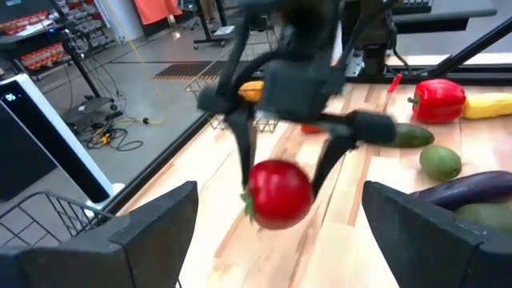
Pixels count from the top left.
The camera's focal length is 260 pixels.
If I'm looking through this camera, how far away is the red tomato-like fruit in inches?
9.2
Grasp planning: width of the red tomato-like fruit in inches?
2.5
